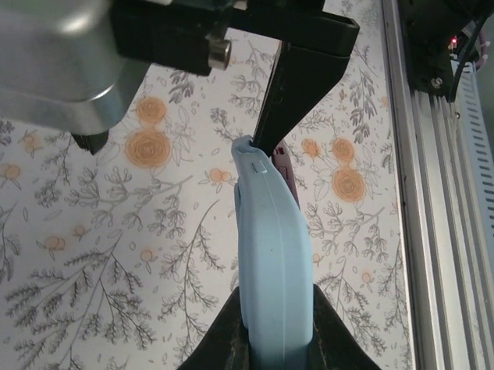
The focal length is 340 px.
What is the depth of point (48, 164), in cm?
27.4
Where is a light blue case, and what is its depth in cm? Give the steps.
Position in the image: (272, 229)
Endpoints: (239, 254), (311, 250)
Size in the image = sqrt((311 - 239)^2 + (254 - 250)^2) = 72 px
True size: about 1.4 cm
Distance from the camera = focal length * true size / size in the image = 340 * 1.4 / 72 = 6.6 cm
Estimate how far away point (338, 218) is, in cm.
34.0
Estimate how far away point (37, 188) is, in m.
0.265
